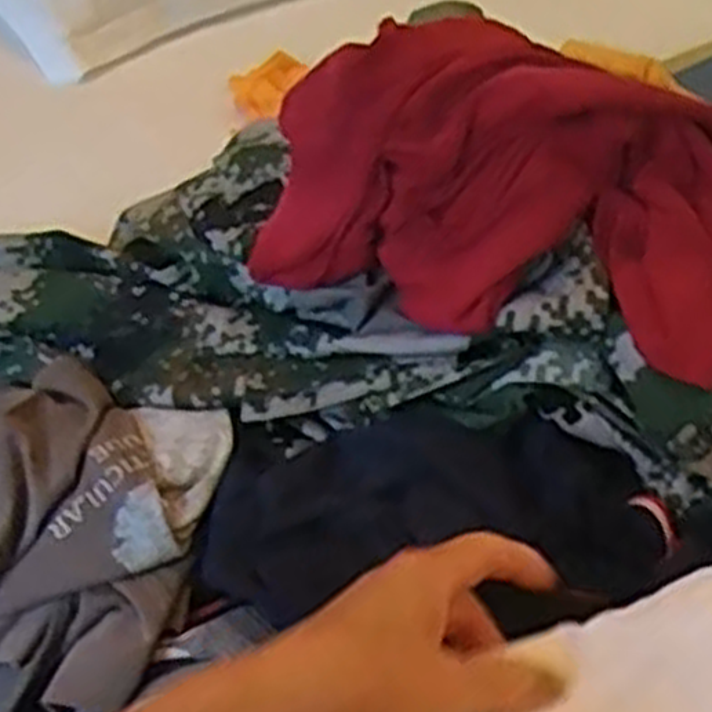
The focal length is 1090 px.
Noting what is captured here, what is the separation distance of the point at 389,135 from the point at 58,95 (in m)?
0.721

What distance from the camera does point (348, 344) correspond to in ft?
2.054

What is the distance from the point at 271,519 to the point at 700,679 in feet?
0.789

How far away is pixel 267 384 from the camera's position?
0.641m

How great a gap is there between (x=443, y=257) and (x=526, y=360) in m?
0.074

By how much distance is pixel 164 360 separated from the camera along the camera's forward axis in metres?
0.688

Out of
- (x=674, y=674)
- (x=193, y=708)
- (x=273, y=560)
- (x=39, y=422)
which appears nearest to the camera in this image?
(x=193, y=708)

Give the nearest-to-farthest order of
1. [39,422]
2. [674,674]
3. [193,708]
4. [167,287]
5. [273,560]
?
[193,708] < [674,674] < [273,560] < [39,422] < [167,287]

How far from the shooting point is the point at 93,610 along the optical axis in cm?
57.4

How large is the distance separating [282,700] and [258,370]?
0.285 meters

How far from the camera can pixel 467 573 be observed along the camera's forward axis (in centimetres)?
45.2

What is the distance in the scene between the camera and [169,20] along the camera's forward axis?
1316 mm

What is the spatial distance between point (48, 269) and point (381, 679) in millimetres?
451

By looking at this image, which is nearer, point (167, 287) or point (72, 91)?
point (167, 287)

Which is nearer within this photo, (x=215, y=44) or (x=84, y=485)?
(x=84, y=485)

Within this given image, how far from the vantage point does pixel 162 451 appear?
62.3cm

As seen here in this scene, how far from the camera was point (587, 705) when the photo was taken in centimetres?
43.6

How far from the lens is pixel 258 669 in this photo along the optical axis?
39.3 cm

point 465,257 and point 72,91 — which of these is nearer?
point 465,257

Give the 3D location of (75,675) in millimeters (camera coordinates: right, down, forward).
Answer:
(-145, 165, 565)

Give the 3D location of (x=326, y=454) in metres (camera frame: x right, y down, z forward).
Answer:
(-0.017, 0.054, 0.604)

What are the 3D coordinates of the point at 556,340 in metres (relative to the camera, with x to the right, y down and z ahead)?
(0.107, -0.009, 0.589)

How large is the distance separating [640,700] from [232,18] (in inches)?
44.19
